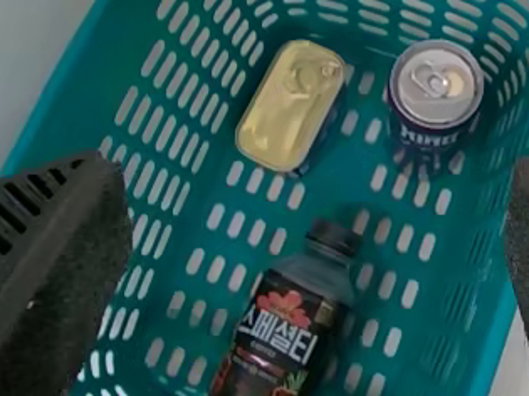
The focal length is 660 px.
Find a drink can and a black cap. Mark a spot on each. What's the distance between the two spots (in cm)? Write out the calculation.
Drink can: pixel (435, 79), depth: about 38.3 cm
Black cap: pixel (326, 234), depth: about 45.7 cm
Gap across the image: about 12.4 cm
Depth gap = 45.7 - 38.3 = 7.4 cm
Distance = sqrt(gap across the image^2 + depth gap^2) = sqrt(12.4^2 + 7.4^2) = 14.4 cm
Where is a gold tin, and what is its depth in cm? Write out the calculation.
Position in the image: (279, 130)
Edges: (261, 165), (321, 45)
Size in pixels = sqrt((321 - 261)^2 + (165 - 45)^2) = 134 px
Real size: about 10.2 cm
Depth = focal length * real size / size in pixels = 660 * 10.2 / 134 = 50.2 cm
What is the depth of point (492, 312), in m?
0.30
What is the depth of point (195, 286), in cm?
50.5
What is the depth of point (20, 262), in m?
0.09
